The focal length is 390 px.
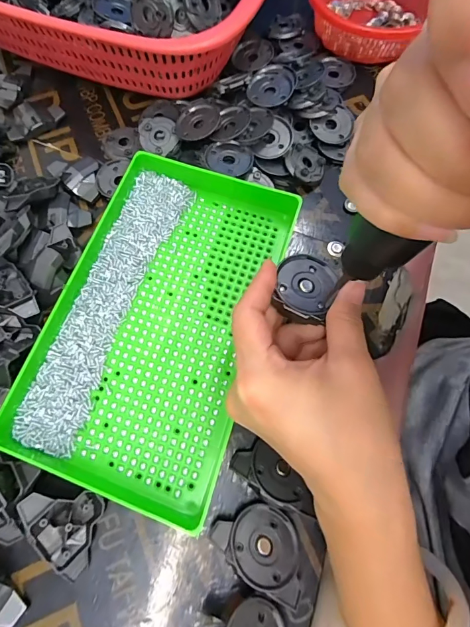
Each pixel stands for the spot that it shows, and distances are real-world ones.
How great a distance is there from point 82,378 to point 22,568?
0.123 metres

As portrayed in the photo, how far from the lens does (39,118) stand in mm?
345

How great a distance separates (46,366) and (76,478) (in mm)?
79

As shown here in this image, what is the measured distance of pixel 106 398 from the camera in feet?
0.946

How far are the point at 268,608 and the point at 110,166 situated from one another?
0.350 meters

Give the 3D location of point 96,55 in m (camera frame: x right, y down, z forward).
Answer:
(-0.127, -0.236, 0.315)

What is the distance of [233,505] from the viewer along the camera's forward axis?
0.950ft

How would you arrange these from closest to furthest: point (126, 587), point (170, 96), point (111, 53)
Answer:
point (126, 587)
point (111, 53)
point (170, 96)

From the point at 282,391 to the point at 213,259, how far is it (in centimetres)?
14.9

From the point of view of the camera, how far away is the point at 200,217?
0.329m

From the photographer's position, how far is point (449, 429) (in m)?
0.339

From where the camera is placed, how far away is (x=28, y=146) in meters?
0.353

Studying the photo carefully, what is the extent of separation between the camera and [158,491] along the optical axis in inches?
10.87

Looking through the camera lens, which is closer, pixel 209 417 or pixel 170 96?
pixel 209 417

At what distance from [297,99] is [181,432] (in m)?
0.307

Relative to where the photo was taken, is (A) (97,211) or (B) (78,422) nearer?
(B) (78,422)

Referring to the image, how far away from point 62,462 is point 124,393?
5.8 centimetres

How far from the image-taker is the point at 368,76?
1.282 feet

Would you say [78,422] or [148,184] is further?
[148,184]

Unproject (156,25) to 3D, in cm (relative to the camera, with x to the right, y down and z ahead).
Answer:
(-6.1, -22.5, 27.0)

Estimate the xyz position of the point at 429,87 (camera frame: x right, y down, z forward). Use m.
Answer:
(0.055, -0.064, 0.106)

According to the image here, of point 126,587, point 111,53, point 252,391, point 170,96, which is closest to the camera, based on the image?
point 252,391

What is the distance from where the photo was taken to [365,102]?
0.387 metres
